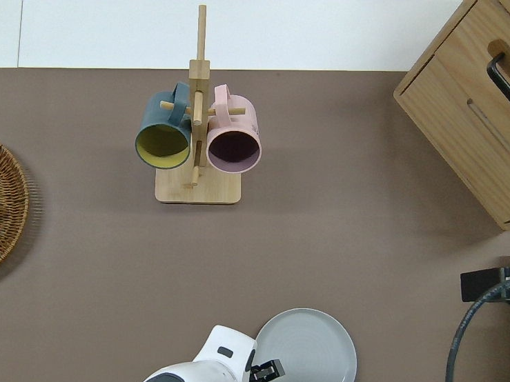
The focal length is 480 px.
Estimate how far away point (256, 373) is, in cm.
72.5
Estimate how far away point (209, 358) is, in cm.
64.2
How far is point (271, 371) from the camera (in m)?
0.717
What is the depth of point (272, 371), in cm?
71.7
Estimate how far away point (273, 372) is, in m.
0.716
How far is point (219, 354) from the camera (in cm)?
64.2
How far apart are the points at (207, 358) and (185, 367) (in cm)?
10.1
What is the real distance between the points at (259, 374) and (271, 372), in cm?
2.0
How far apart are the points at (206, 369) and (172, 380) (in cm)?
6.5
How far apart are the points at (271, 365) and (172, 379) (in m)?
0.243
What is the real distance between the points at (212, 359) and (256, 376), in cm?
11.6
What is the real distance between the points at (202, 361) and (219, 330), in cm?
5.3
